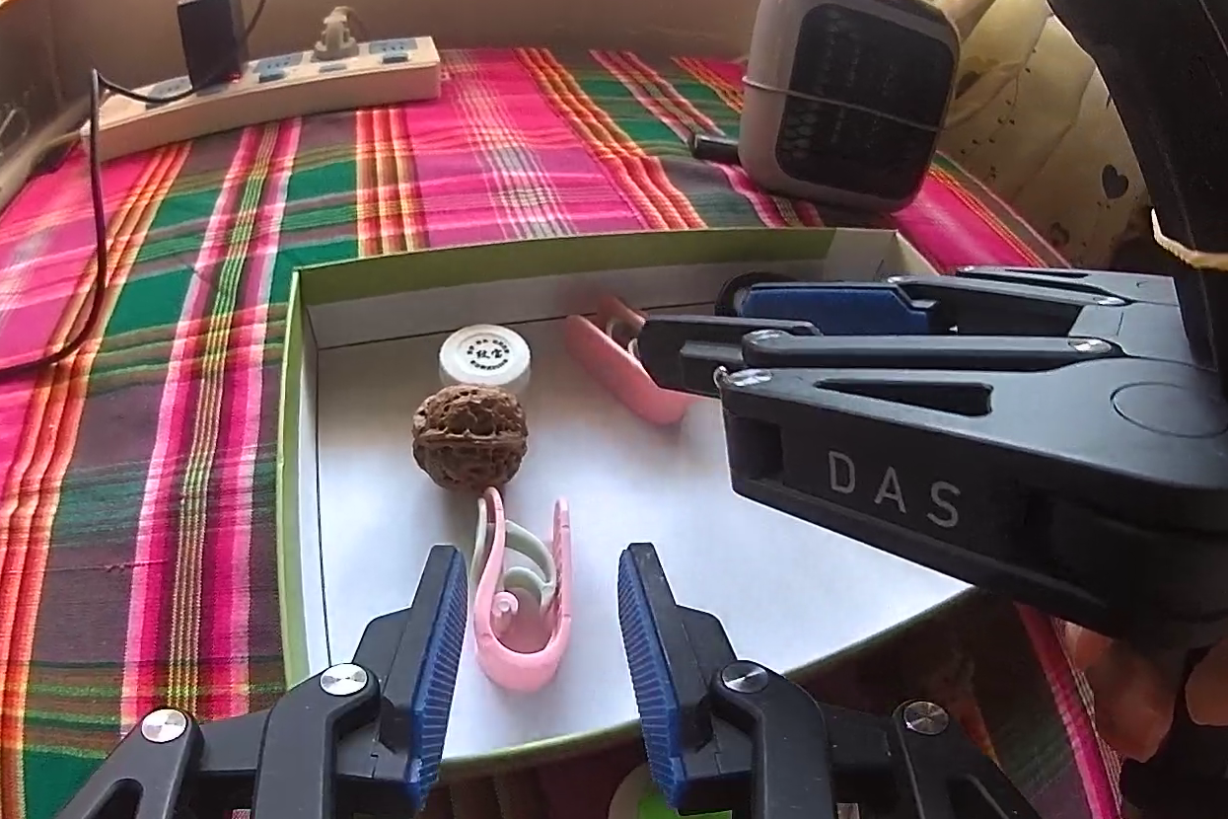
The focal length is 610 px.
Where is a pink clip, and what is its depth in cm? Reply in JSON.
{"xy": [602, 344], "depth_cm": 18.8}
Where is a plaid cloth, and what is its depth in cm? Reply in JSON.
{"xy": [54, 558], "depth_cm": 14.0}
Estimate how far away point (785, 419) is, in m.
0.08
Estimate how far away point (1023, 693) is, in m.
0.13
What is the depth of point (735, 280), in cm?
20.3
